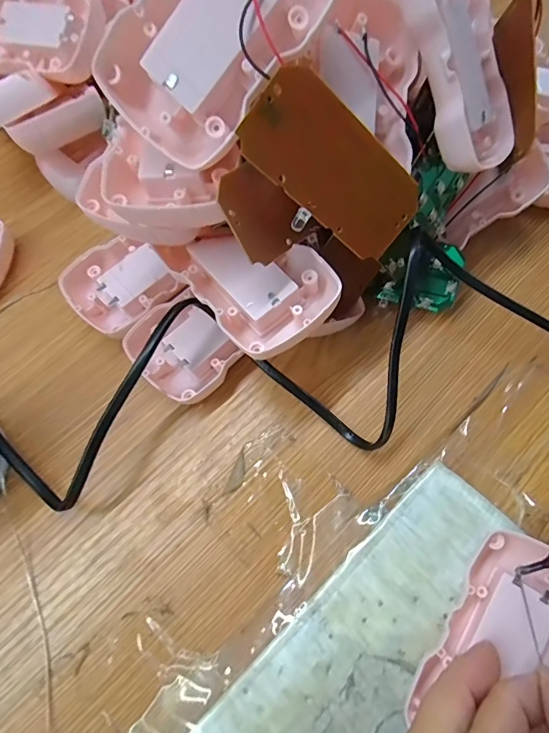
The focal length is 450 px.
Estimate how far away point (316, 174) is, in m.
0.175
